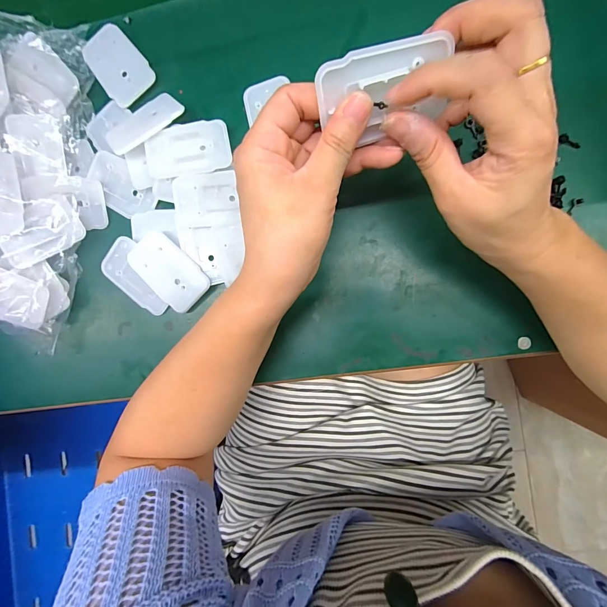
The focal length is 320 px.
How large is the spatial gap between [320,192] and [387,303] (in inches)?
5.45

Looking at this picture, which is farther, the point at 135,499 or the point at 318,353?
the point at 318,353

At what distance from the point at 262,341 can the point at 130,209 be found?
18.8 centimetres

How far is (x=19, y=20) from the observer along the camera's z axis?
289mm

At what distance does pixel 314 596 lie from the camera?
0.647 ft

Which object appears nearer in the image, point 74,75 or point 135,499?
point 135,499

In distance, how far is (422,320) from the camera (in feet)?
0.881

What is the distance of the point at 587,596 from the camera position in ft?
0.542

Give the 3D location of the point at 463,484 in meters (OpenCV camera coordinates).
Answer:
(0.166, 0.187, 0.335)

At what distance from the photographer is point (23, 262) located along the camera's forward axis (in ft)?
0.950

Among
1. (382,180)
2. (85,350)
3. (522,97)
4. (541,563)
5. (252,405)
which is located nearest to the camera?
(522,97)

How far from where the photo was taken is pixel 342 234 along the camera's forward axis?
0.906ft

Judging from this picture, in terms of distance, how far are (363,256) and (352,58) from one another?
0.471ft

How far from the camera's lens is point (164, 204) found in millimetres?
294

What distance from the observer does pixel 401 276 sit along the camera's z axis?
27.0 cm

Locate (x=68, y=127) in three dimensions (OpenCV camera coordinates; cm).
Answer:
(-20.6, -15.4, 28.3)

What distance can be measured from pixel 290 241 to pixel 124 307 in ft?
0.693

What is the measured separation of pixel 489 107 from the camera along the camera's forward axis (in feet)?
0.460

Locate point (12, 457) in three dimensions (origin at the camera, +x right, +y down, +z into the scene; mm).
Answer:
(-564, 298, 627)

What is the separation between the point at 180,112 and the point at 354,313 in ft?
0.735

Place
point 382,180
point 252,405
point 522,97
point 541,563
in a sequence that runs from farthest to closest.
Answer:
point 252,405 > point 382,180 > point 541,563 > point 522,97

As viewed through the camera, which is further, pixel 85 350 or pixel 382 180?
pixel 85 350

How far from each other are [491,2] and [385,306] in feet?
0.617
